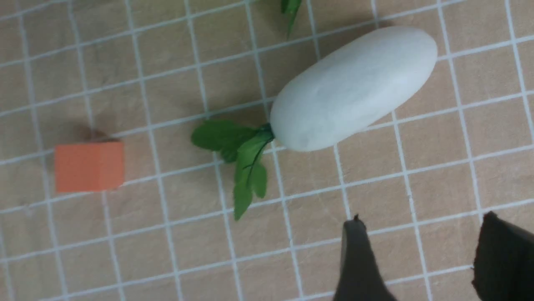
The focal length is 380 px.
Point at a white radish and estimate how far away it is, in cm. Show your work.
Location: (368, 77)
Endpoints: (275, 137), (431, 37)
Span in pixels = √((431 - 275)² + (137 - 37)²) = 185 px
Actual span ≈ 12.9 cm
Depth = focal length · actual span / span in pixels = 380 · 12.9 / 185 = 26.5 cm
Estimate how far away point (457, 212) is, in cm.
29.0
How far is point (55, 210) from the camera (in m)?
0.320
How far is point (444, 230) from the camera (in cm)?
29.1
